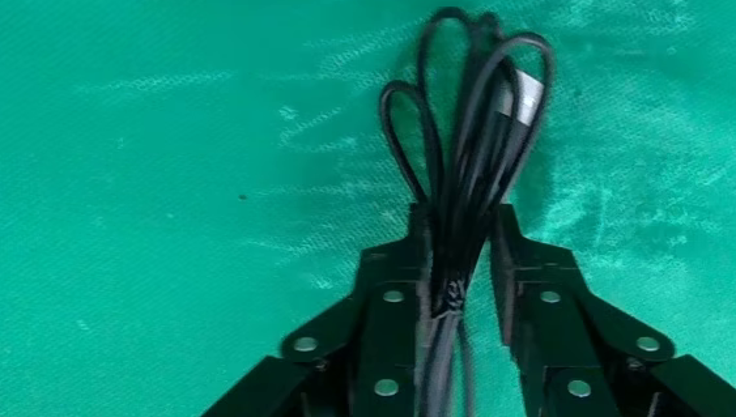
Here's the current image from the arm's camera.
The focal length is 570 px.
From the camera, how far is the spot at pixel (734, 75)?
Roughly 17.2cm.
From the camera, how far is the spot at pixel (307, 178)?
Roughly 18.2cm.
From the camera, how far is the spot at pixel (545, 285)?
Roughly 11.2cm.
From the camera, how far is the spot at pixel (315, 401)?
Roughly 9.6cm.
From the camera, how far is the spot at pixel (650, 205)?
Roughly 18.3cm.
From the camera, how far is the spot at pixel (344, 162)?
Roughly 18.0cm.
